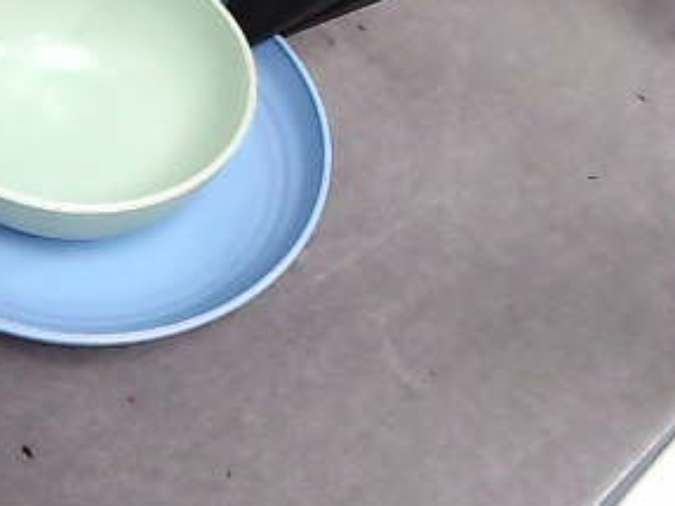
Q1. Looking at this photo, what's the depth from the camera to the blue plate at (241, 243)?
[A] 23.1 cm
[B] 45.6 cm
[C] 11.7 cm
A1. B

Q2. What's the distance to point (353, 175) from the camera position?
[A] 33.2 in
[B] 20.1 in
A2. B

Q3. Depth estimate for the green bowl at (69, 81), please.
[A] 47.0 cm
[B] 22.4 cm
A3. A

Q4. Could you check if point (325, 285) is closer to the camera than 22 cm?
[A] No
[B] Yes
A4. A

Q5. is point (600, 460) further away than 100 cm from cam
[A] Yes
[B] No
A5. B

